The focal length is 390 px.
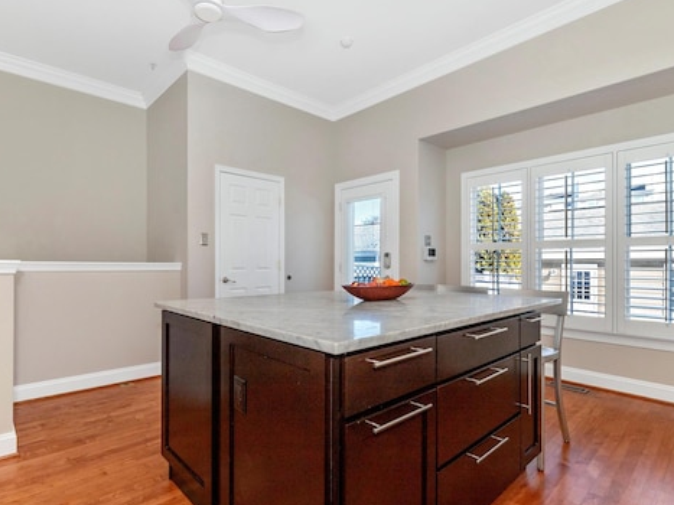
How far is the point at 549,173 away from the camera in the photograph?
12.9 feet

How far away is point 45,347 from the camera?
3.15 meters

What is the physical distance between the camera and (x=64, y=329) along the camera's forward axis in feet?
10.7

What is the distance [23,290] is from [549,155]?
16.1 feet

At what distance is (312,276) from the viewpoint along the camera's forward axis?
4890 mm

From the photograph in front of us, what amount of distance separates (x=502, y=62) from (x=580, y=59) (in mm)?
610

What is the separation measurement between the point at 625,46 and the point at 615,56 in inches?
3.0

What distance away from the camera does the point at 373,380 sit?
1145 mm

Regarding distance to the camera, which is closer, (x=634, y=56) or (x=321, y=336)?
(x=321, y=336)

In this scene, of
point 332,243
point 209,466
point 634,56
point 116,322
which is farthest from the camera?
point 332,243

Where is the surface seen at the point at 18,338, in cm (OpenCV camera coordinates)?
(-268, 72, 303)

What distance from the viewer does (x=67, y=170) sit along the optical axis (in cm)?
397

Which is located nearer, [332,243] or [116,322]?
[116,322]

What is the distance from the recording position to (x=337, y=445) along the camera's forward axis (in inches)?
41.7

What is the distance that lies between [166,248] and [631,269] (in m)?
4.37

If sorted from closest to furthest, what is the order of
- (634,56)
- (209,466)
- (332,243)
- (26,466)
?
(209,466) < (26,466) < (634,56) < (332,243)

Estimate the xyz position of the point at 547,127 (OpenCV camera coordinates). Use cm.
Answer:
(201, -120, 394)

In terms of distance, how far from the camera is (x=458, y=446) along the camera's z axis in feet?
4.93

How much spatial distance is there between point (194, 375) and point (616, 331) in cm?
356

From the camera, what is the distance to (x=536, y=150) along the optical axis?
4018 mm

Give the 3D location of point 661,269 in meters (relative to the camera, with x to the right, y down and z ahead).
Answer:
(2.60, 0.14, 3.35)

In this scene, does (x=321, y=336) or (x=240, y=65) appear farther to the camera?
(x=240, y=65)

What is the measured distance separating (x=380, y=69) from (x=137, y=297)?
3.39m
